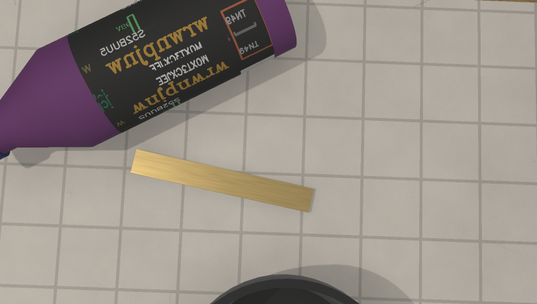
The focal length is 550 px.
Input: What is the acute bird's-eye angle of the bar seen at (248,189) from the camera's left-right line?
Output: 13°
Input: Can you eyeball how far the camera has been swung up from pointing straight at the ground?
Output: 6°
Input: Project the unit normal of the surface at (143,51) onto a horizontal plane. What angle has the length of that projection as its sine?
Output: 10°
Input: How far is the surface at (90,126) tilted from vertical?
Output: 34°
